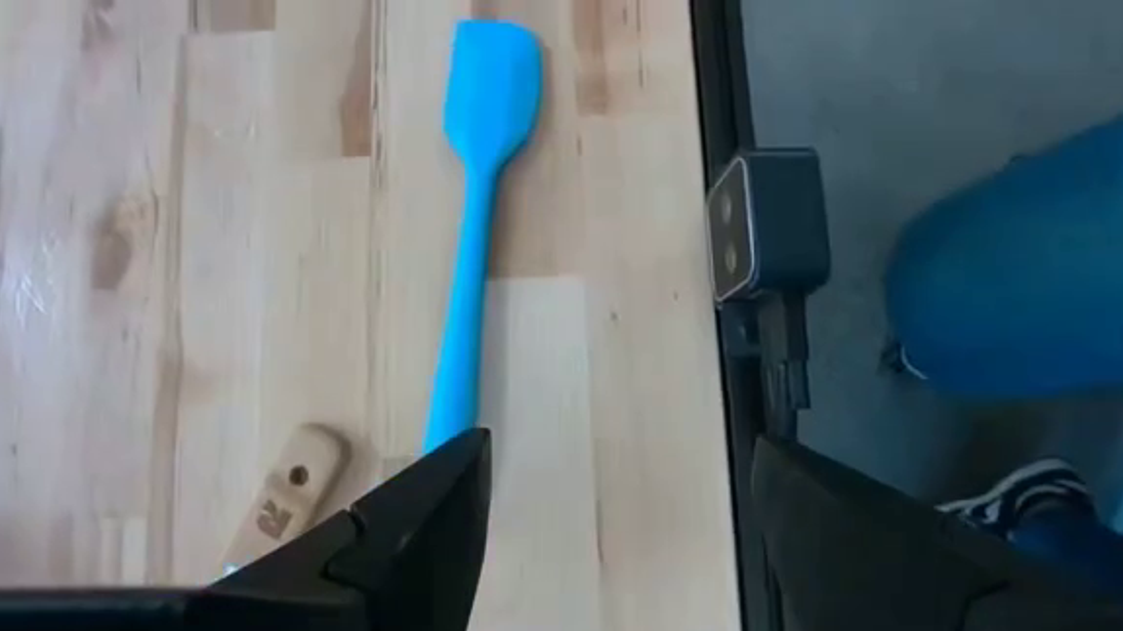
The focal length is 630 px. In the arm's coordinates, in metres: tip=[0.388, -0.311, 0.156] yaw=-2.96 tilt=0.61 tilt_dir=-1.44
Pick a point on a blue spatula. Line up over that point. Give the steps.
Blue spatula: pixel (495, 65)
Spot straight below the gripper: (578, 501)
Gap right in the picture ≈ -0.036 m
Gap up in the picture ≈ 0.180 m
Picture right, in the arm's axes = (cos(yaw), sin(yaw)) = (cos(-2.96), sin(-2.96)) = (-0.984, -0.181)
Picture up, in the arm's axes = (-sin(yaw), cos(yaw)) = (0.181, -0.984)
Move = gap right × picture right + gap up × picture up = -0.036 × (-0.984, -0.181) + 0.180 × (0.181, -0.984) = (0.068, -0.171) m
Goal = tip + move = (0.388, -0.311) + (0.068, -0.171) = (0.456, -0.482) m
Distance to move = √(0.068² + (-0.171)²) = 0.184 m
Lined up before moving (within 0.02 m)? 0.184 ≥ 0.02, so no
